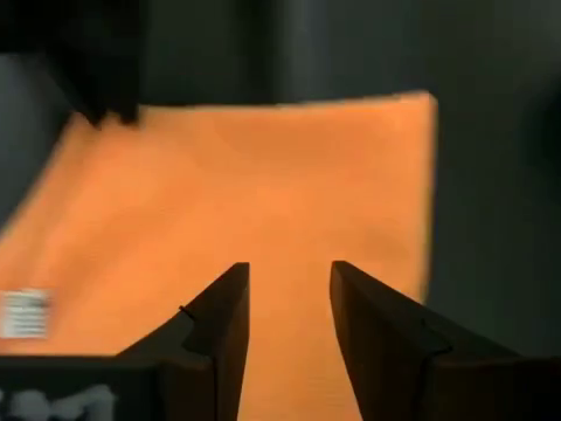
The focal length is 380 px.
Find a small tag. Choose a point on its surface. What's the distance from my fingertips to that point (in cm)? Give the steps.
Where the fingertips would meet: pixel (288, 276), depth ~ 10.9 cm
Small tag: pixel (23, 304), depth ~ 18.1 cm
Ahead = object depth - fingertip depth = 18.1 - 10.9 = 7.2 cm
Right of the fingertips ~ -12.1 cm
Down from the fingertips ~ 2.6 cm
Straight-line distance = sqrt(ahead**2 + right**2 + down**2) = sqrt(7.2**2 + (-12.1)**2 + 2.6**2) = 14.3 cm
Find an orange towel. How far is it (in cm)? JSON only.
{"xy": [281, 187], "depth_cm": 18.8}
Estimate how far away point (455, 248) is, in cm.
16.3
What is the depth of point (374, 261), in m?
0.164
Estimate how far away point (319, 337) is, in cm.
15.3
